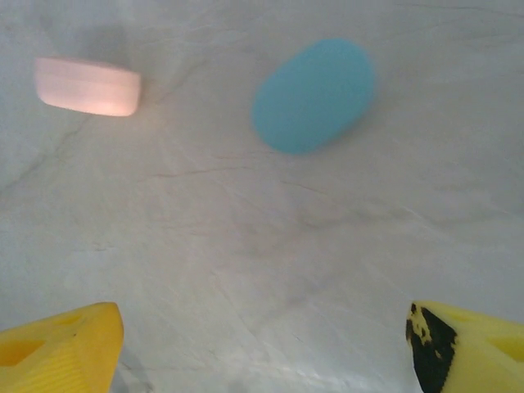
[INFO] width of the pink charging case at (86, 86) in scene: 1.0 inches
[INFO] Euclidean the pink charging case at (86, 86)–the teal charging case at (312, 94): 4.6 inches
